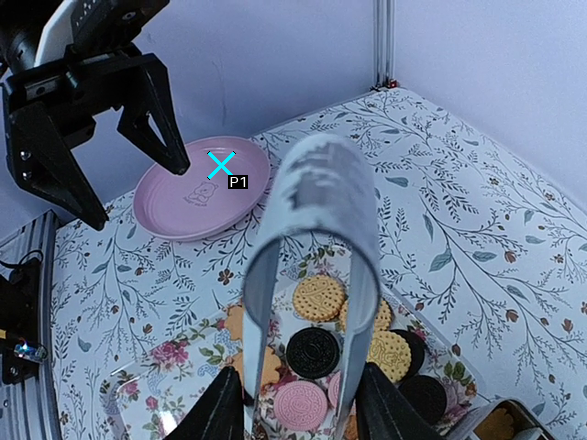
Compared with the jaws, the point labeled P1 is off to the left.
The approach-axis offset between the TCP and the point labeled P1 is 38 cm.
